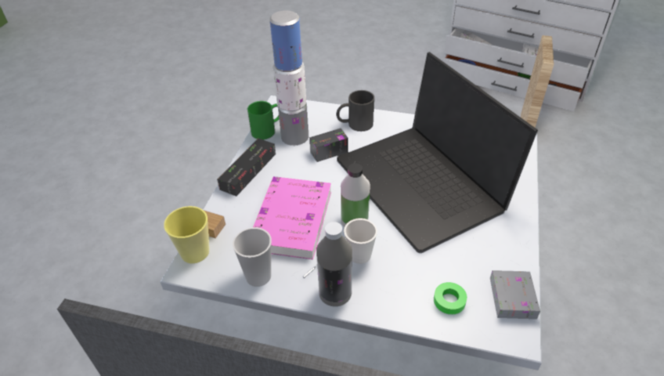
Which one's further back, the cup at column 250, row 247 or the point at column 401, row 126? The point at column 401, row 126
Farther one, the mug at column 359, row 112 or the bottle at column 334, row 266? The mug
Straight-line distance, the bottle at column 334, row 266 to the point at column 379, row 148? 0.49 metres
Tell me which of the point at column 470, row 157 and the point at column 258, row 280 is more distant from the lens. The point at column 470, row 157
